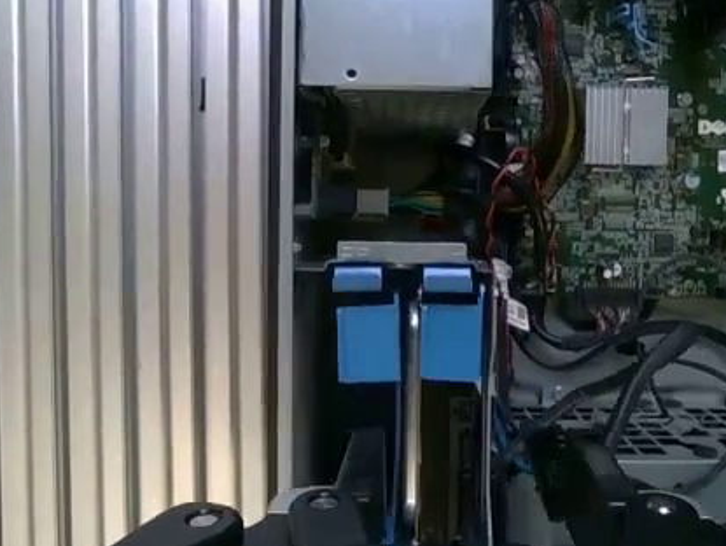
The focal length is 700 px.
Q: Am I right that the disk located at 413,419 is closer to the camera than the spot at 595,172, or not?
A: yes
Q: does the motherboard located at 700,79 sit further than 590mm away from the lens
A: no
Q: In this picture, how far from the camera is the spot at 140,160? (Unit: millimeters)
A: Estimated at 388mm.
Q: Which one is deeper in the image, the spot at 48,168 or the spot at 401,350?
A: the spot at 48,168
